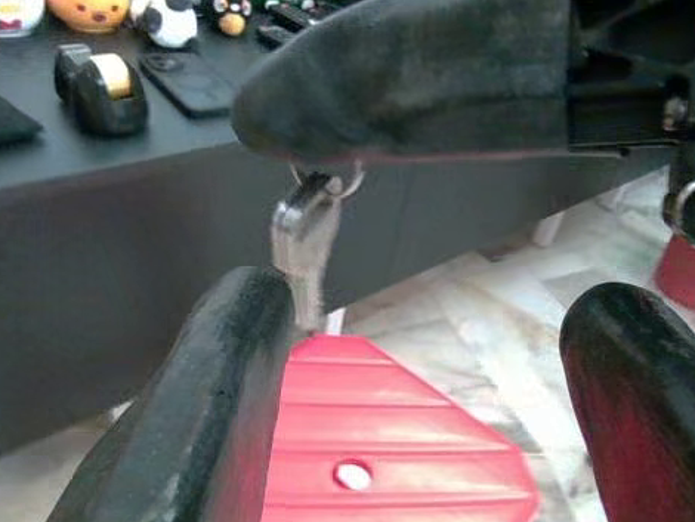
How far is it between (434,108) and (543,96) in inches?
0.74

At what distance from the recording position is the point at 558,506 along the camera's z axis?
983 millimetres

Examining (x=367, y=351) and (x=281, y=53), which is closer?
(x=281, y=53)

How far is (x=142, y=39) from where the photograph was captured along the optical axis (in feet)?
2.653

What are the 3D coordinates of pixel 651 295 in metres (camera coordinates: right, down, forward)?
(0.046, 0.005, 0.088)

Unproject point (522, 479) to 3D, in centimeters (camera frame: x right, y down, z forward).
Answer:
(15.1, 18.8, 49.9)

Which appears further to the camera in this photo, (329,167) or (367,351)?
(367,351)

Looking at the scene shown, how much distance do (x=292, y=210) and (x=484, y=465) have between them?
428 millimetres

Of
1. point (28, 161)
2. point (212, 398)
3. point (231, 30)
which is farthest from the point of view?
point (231, 30)

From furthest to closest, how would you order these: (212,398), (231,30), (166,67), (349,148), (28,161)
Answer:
(231,30) > (166,67) > (28,161) > (349,148) > (212,398)

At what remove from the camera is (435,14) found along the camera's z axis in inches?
3.93

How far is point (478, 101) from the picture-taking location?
0.336 feet

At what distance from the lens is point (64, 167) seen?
1.836 ft

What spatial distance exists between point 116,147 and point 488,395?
0.841 m

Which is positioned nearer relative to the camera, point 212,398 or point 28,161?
point 212,398

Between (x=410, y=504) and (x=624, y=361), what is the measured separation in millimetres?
429

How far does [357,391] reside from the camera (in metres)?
0.558

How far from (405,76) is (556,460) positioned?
1.097 m

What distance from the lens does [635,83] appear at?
0.092 m

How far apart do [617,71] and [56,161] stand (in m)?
0.567

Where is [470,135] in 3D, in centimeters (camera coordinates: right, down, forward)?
(2.2, -2.3, 10.8)

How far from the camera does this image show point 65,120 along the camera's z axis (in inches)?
24.44

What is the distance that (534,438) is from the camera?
109.1 cm
